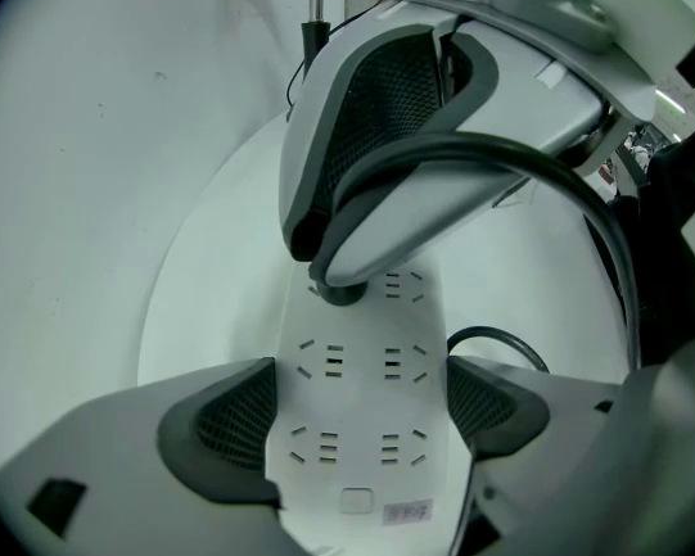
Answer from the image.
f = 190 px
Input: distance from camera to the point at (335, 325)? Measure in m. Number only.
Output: 0.101
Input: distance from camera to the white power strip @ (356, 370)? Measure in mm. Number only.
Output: 93
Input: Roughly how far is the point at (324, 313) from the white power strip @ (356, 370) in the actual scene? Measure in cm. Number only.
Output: 3.4
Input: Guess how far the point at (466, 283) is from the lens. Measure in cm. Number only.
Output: 13.7
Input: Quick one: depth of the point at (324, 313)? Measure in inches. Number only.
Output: 4.1
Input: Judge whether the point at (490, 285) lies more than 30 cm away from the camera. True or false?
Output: False
